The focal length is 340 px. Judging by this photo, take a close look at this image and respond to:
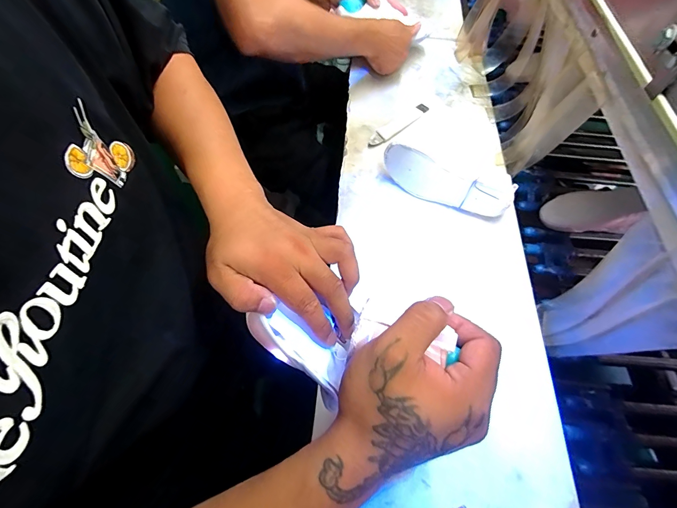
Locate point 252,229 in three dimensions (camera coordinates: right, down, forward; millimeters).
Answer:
(-76, -22, 296)

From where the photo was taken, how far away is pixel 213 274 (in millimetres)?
287

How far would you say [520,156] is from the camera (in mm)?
560

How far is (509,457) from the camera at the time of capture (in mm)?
383

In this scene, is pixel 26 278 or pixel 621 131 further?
pixel 621 131

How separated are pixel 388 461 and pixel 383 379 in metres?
0.052

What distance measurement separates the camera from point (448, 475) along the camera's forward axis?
0.376 metres

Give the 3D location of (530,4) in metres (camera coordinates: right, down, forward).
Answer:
(0.485, -0.632, 0.853)

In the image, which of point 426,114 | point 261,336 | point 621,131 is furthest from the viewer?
point 426,114

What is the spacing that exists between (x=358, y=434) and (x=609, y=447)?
42.0cm

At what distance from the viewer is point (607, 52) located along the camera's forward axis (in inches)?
16.36

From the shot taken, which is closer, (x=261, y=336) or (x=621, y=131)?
(x=261, y=336)

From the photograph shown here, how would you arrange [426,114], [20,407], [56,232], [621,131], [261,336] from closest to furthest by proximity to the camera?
[20,407], [56,232], [261,336], [621,131], [426,114]

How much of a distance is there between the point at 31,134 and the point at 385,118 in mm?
578

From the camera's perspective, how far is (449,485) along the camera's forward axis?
1.217 ft

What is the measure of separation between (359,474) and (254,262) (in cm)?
16.8

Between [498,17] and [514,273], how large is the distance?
86.2 cm

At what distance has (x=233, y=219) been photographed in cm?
30.3

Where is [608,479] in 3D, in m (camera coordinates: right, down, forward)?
(0.336, 0.281, 0.420)

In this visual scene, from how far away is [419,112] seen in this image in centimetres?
67.4

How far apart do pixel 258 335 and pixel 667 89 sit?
45.5 cm

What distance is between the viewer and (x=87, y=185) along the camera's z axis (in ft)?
0.729

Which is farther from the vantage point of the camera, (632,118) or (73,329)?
(632,118)
